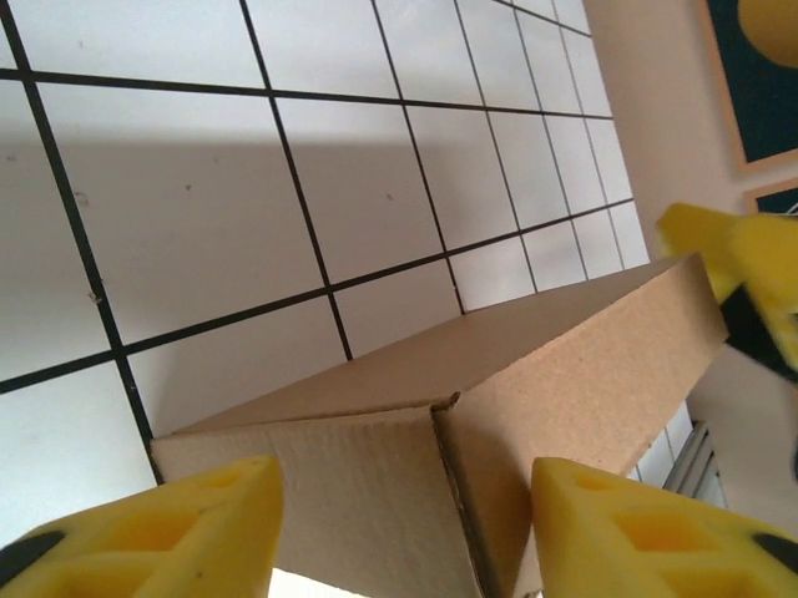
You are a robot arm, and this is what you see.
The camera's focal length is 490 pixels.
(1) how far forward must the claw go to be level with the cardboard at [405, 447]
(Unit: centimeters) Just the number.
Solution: 0.8
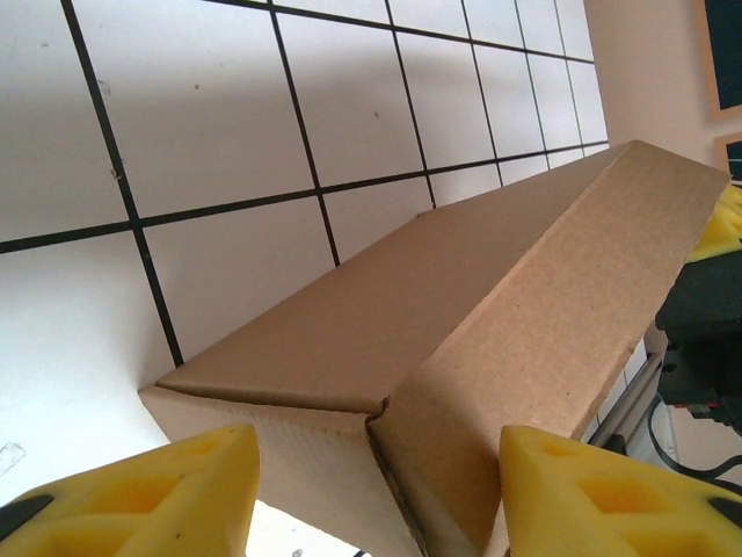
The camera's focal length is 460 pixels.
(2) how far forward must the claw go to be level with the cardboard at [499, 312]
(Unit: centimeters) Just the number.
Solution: 2.8
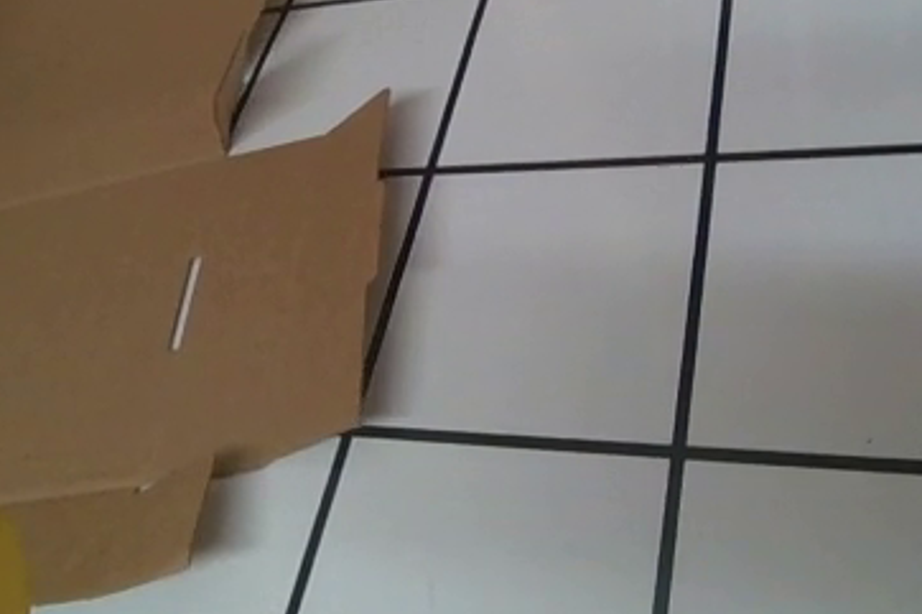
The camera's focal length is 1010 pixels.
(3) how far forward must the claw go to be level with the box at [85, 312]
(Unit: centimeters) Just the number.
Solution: 24.6
